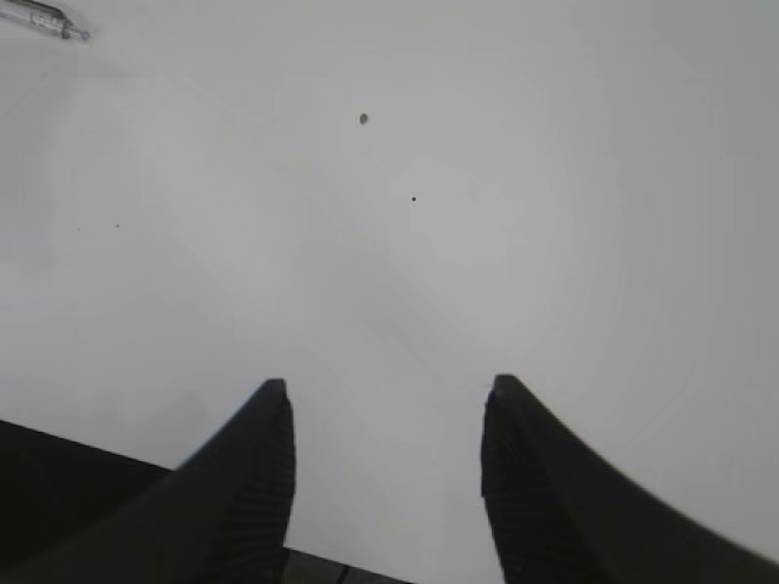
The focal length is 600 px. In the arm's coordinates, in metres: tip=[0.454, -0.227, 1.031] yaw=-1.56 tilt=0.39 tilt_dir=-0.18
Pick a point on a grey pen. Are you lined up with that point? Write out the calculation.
Grey pen: pixel (46, 18)
Spot straight below the gripper: (348, 293)
Offset right in the image ≈ -0.172 m
Offset up in the image ≈ 0.162 m
Image right, in the arm's axes = (cos(yaw), sin(yaw)) = (cos(-1.56), sin(-1.56)) = (0.011, -1.000)
Image up, in the arm's axes = (-sin(yaw), cos(yaw)) = (1.000, 0.011)
Move = offset right × image right + offset up × image up = -0.172 × (0.011, -1.000) + 0.162 × (1.000, 0.011) = (0.160, 0.174) m
New position = tip + move = (0.454, -0.227) + (0.160, 0.174) = (0.614, -0.053) m
Length of the move = √(0.160² + 0.174²) = 0.236 m
Lined up (within 0.02 m)? 0.236 ≥ 0.02, so no
